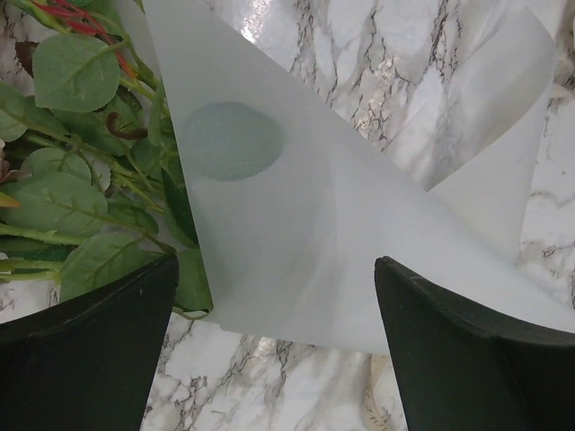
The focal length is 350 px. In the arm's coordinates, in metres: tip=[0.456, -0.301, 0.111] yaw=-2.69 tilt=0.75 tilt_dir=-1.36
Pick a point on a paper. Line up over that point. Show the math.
Paper: at (294, 233)
Spot straight below the gripper: (265, 250)
Gap right in the image ≈ 0.015 m
Gap up in the image ≈ 0.008 m
Image right, in the arm's axes = (cos(yaw), sin(yaw)) = (cos(-2.69), sin(-2.69)) = (-0.900, -0.436)
Image up, in the arm's axes = (-sin(yaw), cos(yaw)) = (0.436, -0.900)
Move = gap right × image right + gap up × image up = 0.015 × (-0.900, -0.436) + 0.008 × (0.436, -0.900) = (-0.010, -0.014) m
New position = tip + move = (0.456, -0.301) + (-0.010, -0.014) = (0.446, -0.315) m
Length of the move = √((-0.010)² + (-0.014)²) = 0.017 m
Lined up before the move (within 0.02 m)? 0.017 < 0.02, so yes
